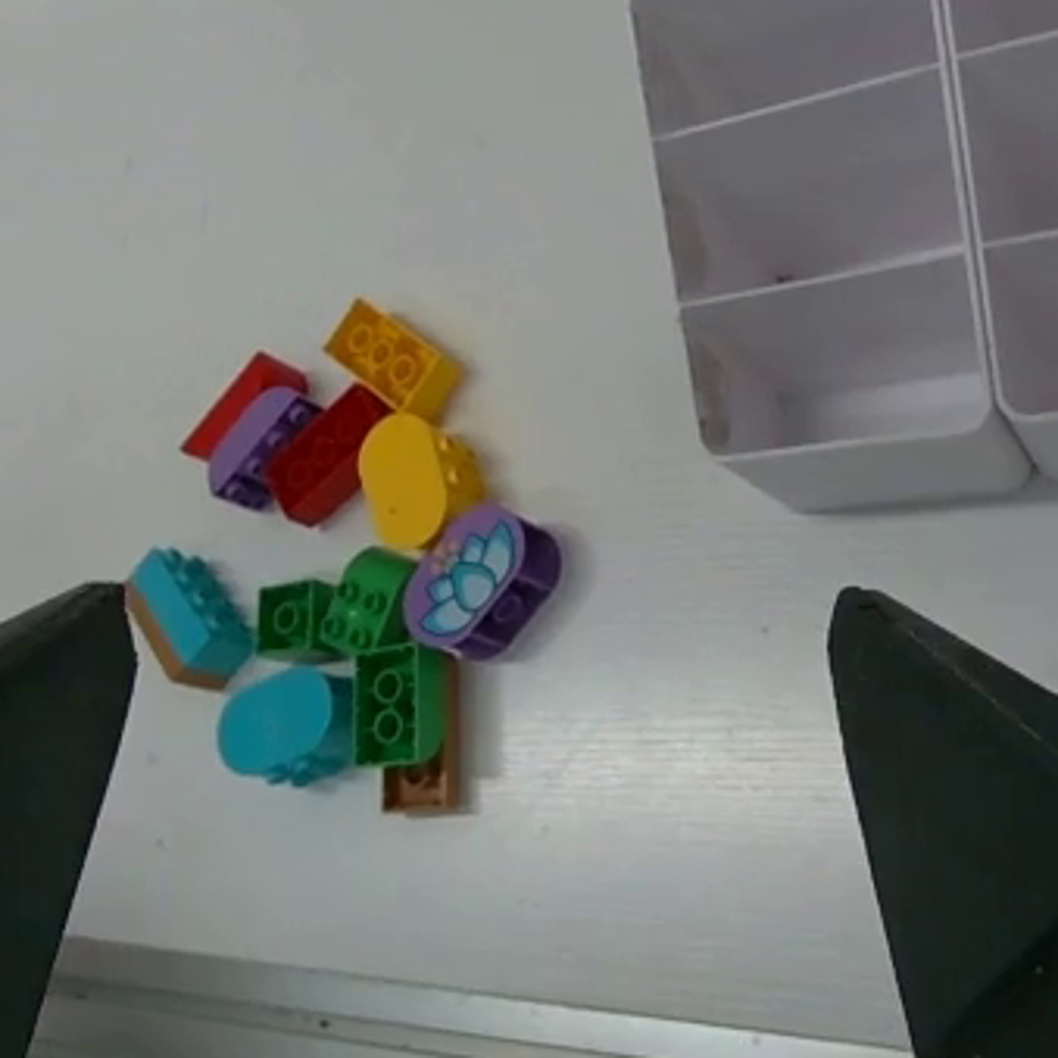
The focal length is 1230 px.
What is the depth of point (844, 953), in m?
0.404
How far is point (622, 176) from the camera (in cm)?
54.2
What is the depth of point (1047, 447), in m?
0.371
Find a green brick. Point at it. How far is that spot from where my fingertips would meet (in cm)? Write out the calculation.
Where the fingertips would meet: at (475, 616), depth ~ 14.9 cm
Green brick: at (410, 678), depth ~ 49.3 cm
Forward = object depth - fingertip depth = 49.3 - 14.9 = 34.4 cm
Right of the fingertips ~ -4.0 cm
Down from the fingertips ~ 6.9 cm
Straight-line distance = sqrt(forward**2 + right**2 + down**2) = sqrt(34.4**2 + (-4.0)**2 + 6.9**2) = 35.3 cm
